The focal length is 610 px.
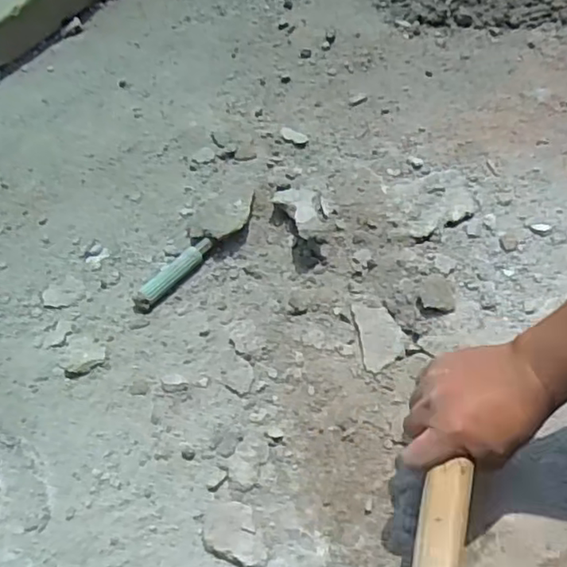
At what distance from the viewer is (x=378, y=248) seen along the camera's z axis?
0.670 meters

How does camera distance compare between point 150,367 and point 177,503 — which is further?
point 150,367

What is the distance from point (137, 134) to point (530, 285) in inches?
21.01

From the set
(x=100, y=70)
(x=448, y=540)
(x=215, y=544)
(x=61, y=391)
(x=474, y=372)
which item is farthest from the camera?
(x=100, y=70)

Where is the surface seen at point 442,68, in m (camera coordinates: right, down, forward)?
(0.231, -0.312, 0.885)

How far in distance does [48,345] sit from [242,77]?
484 millimetres

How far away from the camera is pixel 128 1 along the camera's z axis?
1036mm

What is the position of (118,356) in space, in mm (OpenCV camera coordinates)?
(-169, 75, 625)

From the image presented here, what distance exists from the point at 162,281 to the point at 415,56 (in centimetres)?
52.5

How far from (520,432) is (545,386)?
37 mm

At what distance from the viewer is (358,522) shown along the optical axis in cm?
51.6

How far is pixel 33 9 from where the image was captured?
36.50 inches

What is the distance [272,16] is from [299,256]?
0.489 metres

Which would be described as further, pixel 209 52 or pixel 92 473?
pixel 209 52

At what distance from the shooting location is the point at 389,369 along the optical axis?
1.963ft

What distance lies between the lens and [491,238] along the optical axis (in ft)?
2.236

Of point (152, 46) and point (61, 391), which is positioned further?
point (152, 46)

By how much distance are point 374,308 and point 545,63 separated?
0.513 meters

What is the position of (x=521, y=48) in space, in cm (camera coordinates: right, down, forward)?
(35.6, -35.3, 91.3)

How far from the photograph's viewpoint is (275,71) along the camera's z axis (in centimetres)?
89.4

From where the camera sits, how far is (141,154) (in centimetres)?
80.3

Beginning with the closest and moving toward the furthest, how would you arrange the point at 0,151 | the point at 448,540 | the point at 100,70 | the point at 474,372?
the point at 448,540
the point at 474,372
the point at 0,151
the point at 100,70

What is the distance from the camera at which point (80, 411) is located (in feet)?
1.934
